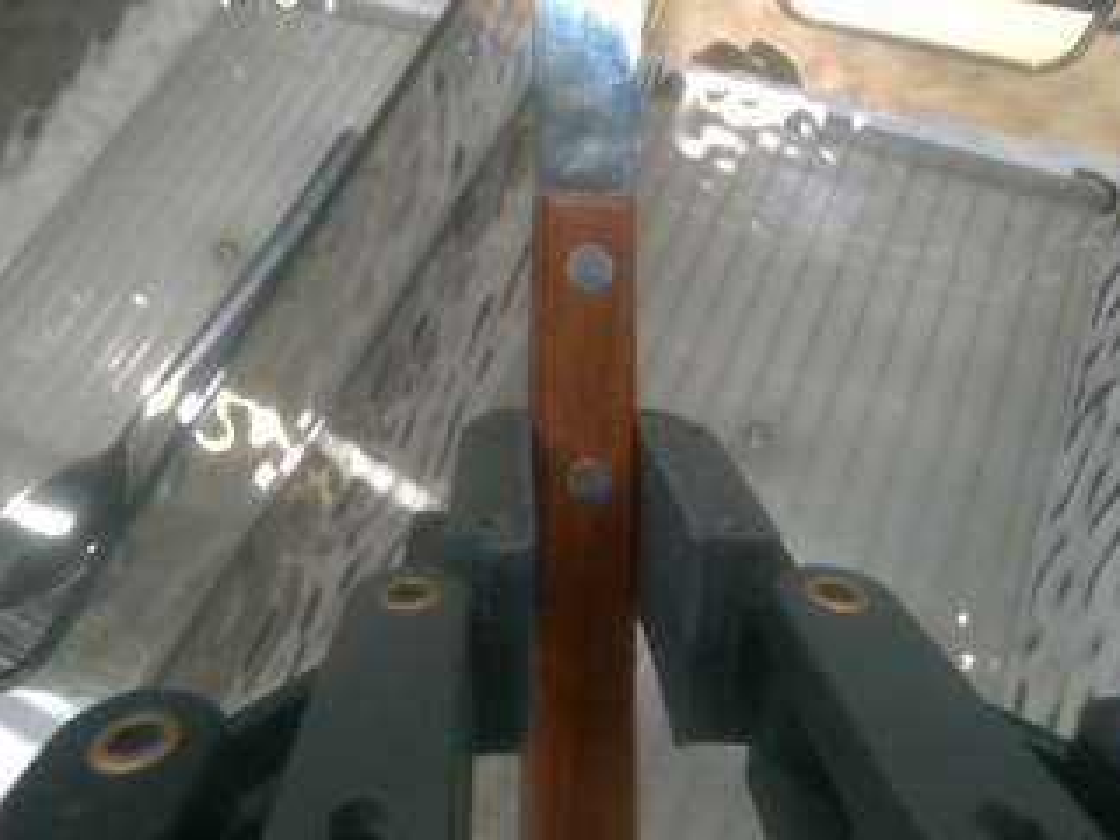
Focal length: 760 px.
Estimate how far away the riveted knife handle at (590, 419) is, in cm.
8.7
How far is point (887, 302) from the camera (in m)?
0.228
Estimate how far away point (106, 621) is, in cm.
13.8
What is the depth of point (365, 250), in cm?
18.1
